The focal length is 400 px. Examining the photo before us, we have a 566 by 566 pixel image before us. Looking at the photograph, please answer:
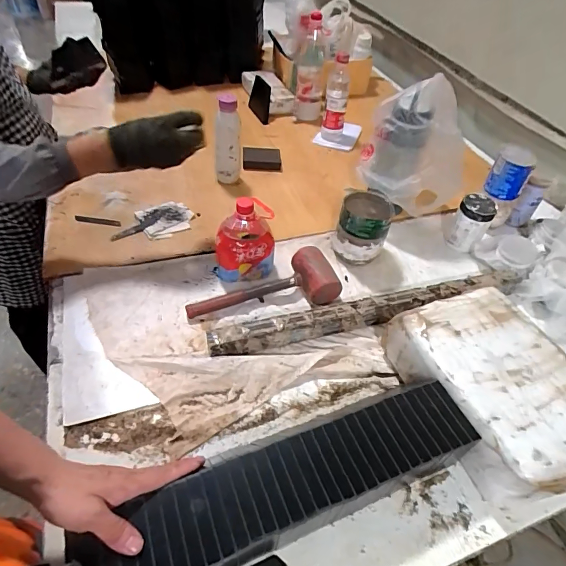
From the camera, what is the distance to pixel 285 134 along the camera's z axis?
115.7cm

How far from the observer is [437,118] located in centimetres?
74.1

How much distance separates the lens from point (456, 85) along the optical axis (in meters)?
1.144

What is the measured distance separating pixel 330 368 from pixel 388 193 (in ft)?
1.265

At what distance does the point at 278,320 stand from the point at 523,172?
0.609 meters

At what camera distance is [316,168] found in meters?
1.062

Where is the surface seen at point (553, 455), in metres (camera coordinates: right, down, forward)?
(0.318, 0.204, 0.466)

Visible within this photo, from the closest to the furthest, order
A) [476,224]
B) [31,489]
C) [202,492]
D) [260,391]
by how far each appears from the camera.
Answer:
[31,489]
[202,492]
[260,391]
[476,224]

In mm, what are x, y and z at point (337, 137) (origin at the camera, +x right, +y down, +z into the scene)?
(152, -409, 1109)

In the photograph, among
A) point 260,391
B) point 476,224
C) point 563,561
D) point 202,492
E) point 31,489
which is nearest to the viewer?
point 31,489

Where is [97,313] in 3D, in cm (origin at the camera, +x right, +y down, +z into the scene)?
(-31.4, 5.2, 67.2)

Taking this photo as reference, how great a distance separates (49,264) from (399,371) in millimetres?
639

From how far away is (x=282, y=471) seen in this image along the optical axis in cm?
44.7

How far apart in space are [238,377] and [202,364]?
5.9 cm

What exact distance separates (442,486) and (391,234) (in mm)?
513

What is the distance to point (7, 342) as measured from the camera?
151.7cm

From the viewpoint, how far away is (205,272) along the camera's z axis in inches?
29.80

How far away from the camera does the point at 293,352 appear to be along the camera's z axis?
2.130 ft

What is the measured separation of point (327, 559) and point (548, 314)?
58.7cm

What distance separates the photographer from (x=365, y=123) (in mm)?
1170

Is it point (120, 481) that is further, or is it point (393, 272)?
point (393, 272)

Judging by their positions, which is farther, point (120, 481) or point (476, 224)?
point (476, 224)

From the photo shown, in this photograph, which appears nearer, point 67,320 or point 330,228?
point 67,320
